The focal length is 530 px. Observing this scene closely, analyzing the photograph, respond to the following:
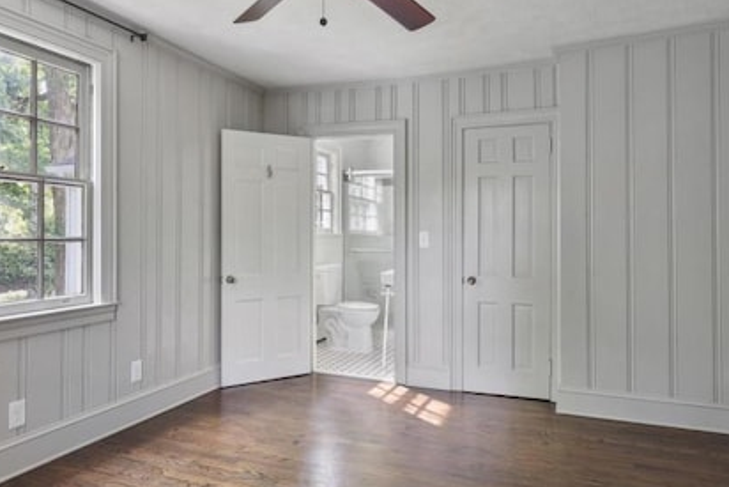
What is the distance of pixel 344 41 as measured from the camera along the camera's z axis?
341 centimetres

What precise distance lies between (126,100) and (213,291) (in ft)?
4.92

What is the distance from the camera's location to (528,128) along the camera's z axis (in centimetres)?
382

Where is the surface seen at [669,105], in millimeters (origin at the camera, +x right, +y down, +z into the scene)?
(1869, -844, 3248)

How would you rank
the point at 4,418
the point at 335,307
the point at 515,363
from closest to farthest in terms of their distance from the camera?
the point at 4,418, the point at 515,363, the point at 335,307

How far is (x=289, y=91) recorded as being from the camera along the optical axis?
455 cm

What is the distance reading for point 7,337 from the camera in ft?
8.31

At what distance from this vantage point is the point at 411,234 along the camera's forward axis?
4.15m

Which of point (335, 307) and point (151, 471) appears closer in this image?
point (151, 471)

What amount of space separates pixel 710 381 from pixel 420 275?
1.98 metres

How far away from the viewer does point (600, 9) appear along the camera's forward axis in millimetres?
2926

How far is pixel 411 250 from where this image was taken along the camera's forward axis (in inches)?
164

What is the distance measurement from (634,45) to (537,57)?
611 millimetres

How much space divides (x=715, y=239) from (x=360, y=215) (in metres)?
3.82

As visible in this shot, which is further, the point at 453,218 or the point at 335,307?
the point at 335,307

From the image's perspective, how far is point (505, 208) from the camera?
12.8ft

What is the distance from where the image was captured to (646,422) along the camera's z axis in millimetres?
3298

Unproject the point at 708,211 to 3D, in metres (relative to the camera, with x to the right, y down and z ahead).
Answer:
(2.06, -0.19, 3.17)

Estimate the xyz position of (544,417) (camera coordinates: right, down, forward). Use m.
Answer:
(1.17, 1.13, 3.44)

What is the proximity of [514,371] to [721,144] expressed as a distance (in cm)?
197

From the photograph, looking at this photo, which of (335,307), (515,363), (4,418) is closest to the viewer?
(4,418)

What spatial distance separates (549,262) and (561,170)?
668 millimetres

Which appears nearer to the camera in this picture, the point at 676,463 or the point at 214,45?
the point at 676,463
